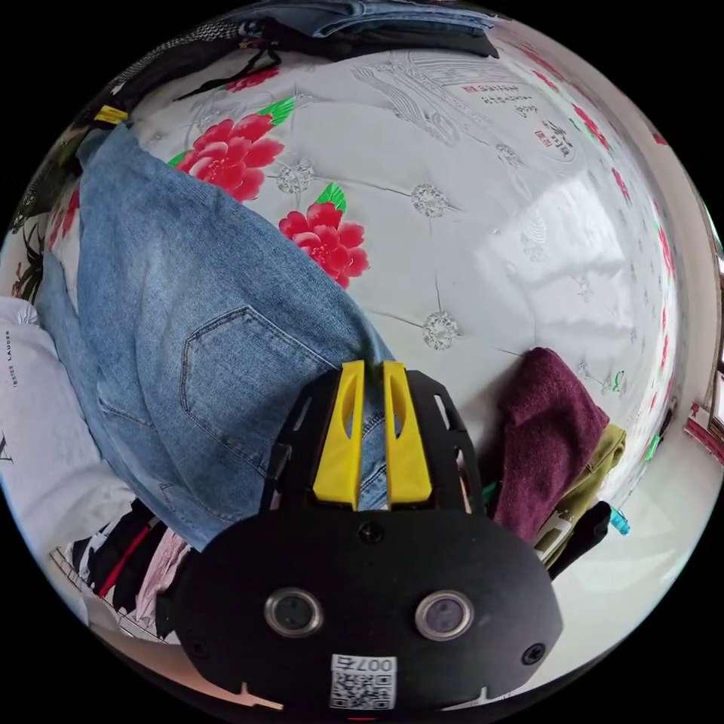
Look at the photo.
- Range to point (332, 225)? Measure in millimeters. Format: JSON
- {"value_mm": 155}
- Distance of point (486, 418) from the lens? Measure in millimeters. Format: JSON
- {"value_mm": 198}
- What's the distance between point (333, 218) and point (339, 262)? Measure in millimeters. Format: JSON
- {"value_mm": 42}
- How far into the scene is point (333, 218), counting from the camera? Measure in millimeters. Format: JSON
- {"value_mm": 153}
- What's the camera depth reading for point (339, 262)? Measure in millimeters. Format: JSON
- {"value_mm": 165}
- Work out how far point (486, 418) is from point (332, 225). Measure in millimeters. Format: JSON
- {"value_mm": 238}
